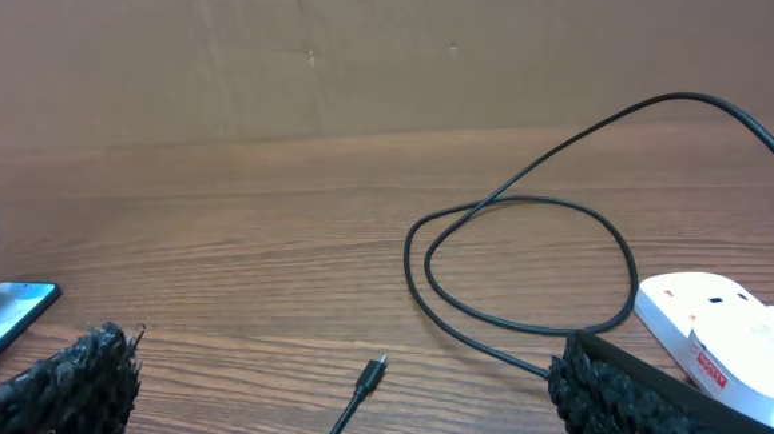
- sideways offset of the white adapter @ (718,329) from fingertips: Right: 21 centimetres
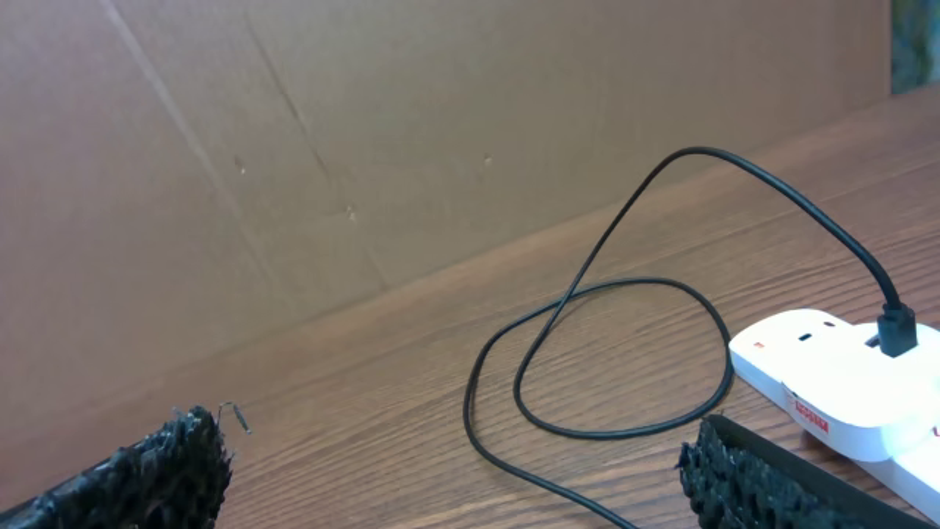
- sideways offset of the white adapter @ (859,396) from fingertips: Right: 18 centimetres
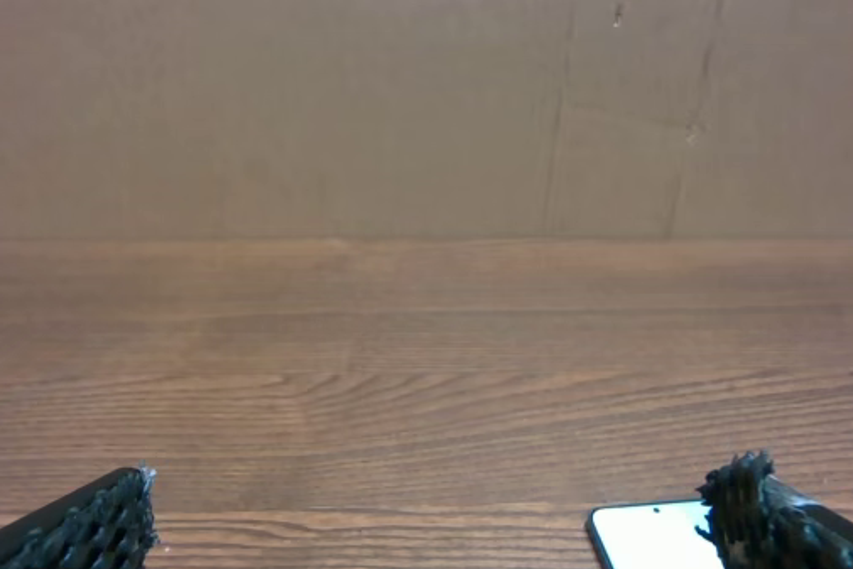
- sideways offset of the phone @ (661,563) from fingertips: Right: 12 centimetres
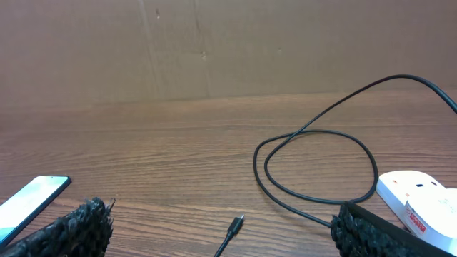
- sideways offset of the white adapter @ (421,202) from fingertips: Right: 20 centimetres
